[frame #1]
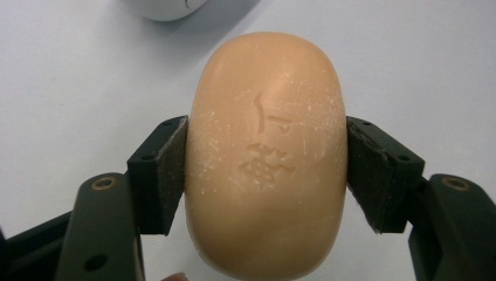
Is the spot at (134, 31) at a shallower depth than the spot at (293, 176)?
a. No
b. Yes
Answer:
a. No
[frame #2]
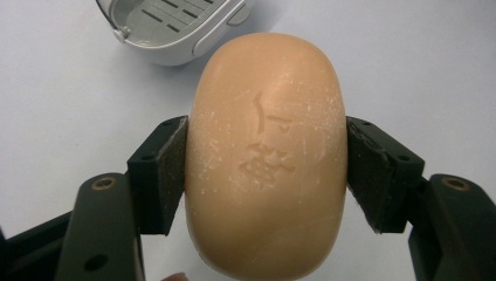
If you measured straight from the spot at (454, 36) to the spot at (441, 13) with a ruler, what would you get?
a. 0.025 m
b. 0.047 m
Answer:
a. 0.025 m
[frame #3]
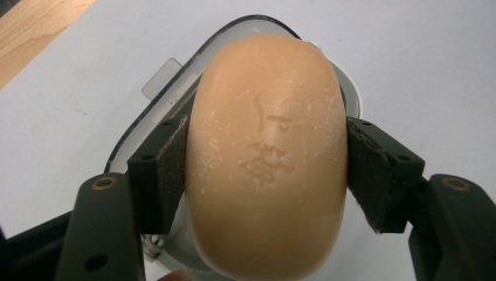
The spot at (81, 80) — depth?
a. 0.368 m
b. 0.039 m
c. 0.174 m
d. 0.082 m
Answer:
c. 0.174 m
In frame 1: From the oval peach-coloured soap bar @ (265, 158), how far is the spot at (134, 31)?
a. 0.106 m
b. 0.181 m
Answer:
b. 0.181 m
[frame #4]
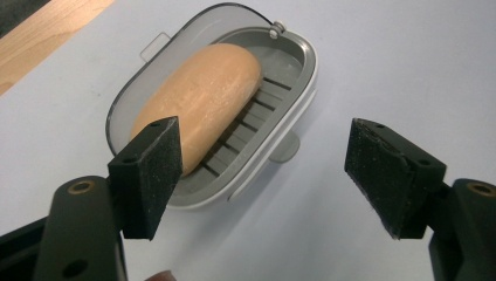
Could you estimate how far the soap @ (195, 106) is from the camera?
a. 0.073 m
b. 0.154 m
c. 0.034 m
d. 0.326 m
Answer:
b. 0.154 m
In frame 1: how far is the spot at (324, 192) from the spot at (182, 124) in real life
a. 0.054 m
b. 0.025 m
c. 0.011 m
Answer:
a. 0.054 m
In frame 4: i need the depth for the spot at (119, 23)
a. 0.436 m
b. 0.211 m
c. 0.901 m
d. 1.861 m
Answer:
b. 0.211 m
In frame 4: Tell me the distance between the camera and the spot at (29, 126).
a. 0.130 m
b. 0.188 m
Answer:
b. 0.188 m
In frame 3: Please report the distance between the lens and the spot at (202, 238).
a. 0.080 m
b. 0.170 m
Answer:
a. 0.080 m
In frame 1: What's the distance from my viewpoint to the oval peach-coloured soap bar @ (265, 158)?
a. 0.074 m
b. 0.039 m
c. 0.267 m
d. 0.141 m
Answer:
a. 0.074 m
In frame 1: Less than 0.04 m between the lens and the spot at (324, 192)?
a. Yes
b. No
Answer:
b. No
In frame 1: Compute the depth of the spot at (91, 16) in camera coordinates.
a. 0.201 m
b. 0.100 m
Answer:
a. 0.201 m
